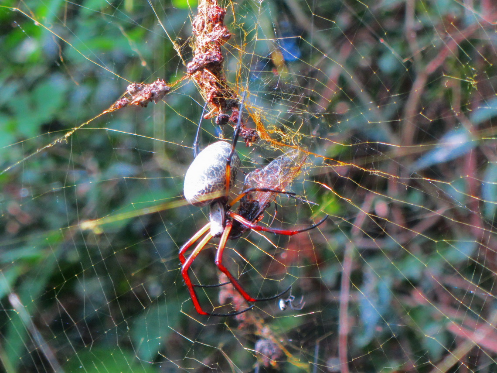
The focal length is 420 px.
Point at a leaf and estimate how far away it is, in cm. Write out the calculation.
Pixel: (447, 149)
Edge pixels: (411, 169), (471, 135)
Size in pixels = sqrt((471 - 411)^2 + (169 - 135)^2) = 69 px
Real size: about 5.5 cm
Distance = focal length * real size / size in pixels = 420 * 5.5 / 69 = 33.5 cm
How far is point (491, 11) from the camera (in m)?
0.327
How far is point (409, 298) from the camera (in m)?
0.351
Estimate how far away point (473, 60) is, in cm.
33.9
